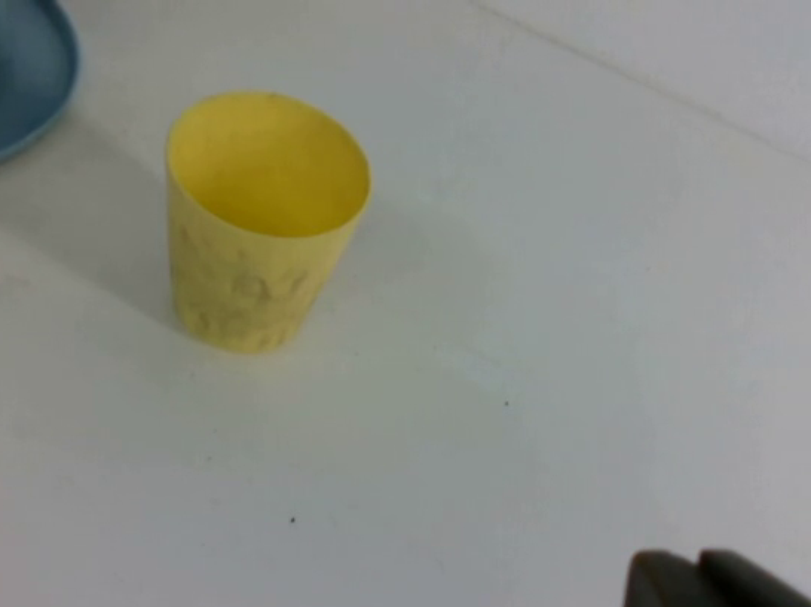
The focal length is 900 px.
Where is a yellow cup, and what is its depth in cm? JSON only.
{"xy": [268, 177], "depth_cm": 37.4}
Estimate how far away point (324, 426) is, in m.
0.369
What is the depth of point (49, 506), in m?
0.324
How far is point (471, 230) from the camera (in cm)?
45.7
